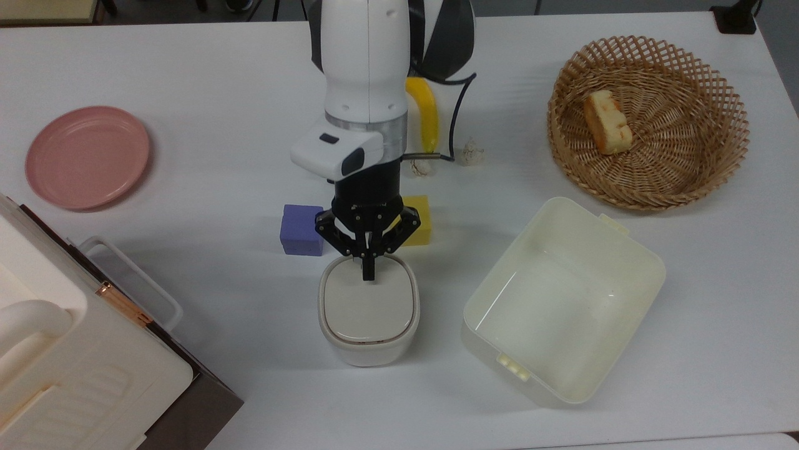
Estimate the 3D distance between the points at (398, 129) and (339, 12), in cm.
12.8
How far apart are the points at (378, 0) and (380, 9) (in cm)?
0.7
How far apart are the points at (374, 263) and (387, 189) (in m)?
0.124
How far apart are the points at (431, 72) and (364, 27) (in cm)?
14.9
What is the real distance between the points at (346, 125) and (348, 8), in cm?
11.1
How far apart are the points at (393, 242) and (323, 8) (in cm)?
27.9
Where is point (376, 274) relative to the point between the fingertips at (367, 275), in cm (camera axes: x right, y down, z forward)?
1.2, -0.2, -0.9
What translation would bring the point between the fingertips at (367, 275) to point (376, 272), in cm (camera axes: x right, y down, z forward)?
1.1, -0.5, -1.0
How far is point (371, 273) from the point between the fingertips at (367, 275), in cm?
1.7
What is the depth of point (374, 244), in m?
0.671
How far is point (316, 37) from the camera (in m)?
0.571
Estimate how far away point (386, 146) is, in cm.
56.9
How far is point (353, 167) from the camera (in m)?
0.550
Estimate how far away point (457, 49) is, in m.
0.600
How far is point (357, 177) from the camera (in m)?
0.590
